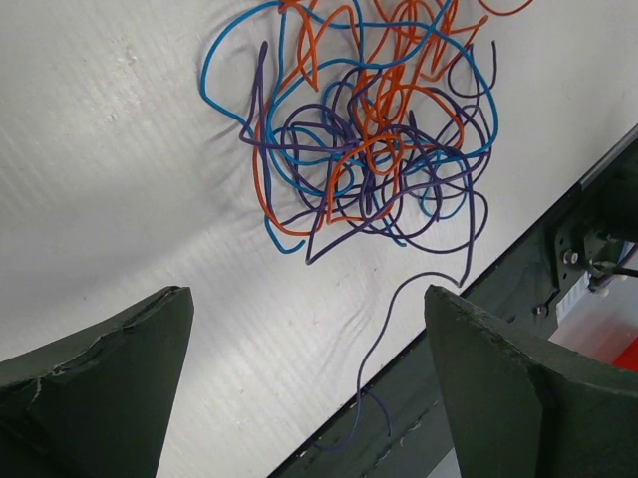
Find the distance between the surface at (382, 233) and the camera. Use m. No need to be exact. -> Roughly 0.25 m
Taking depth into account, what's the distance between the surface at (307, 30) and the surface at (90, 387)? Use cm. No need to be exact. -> Roughly 17 cm
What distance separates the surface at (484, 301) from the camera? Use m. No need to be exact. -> Roughly 0.34 m
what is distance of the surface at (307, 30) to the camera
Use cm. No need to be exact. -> Roughly 20 cm
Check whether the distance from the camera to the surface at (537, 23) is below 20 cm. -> No
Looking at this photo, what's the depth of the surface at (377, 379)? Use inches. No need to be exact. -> Roughly 11 in
